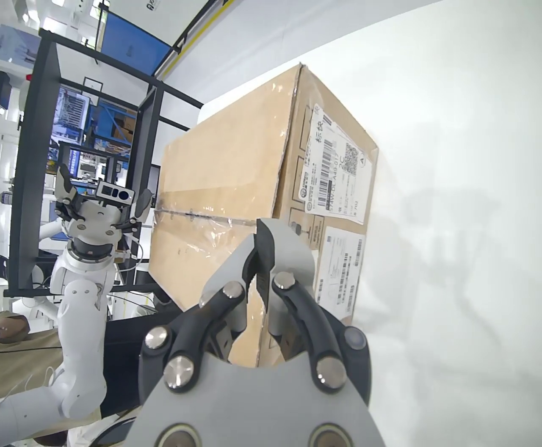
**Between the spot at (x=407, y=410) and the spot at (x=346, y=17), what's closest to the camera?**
The spot at (x=407, y=410).

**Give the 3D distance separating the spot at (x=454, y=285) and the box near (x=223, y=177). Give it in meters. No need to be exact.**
0.25 m.

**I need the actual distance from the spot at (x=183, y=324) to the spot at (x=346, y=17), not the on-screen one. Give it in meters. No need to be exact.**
1.51 m.

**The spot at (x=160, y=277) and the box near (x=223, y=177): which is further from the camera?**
The spot at (x=160, y=277).

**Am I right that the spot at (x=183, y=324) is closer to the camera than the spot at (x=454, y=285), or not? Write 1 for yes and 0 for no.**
1

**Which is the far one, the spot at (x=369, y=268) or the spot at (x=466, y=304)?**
The spot at (x=369, y=268).

